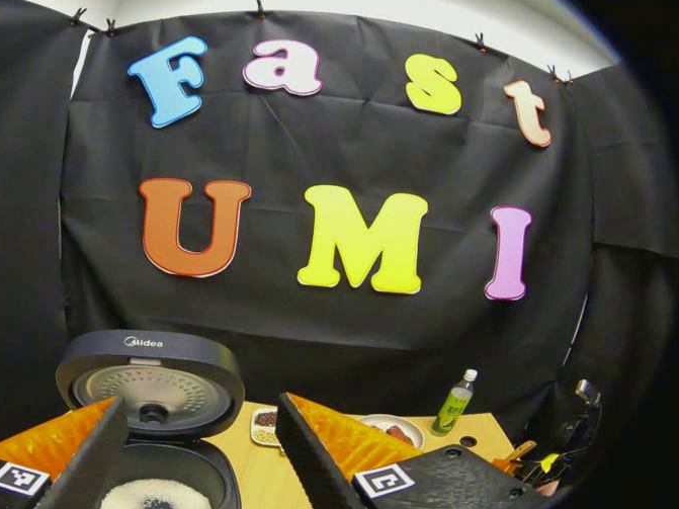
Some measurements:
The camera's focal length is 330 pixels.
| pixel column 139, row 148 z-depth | 73.8 cm |
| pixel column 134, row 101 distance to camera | 71.7 cm |
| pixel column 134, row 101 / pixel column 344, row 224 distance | 73.7 cm |
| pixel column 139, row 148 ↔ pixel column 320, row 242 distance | 59.2 cm |
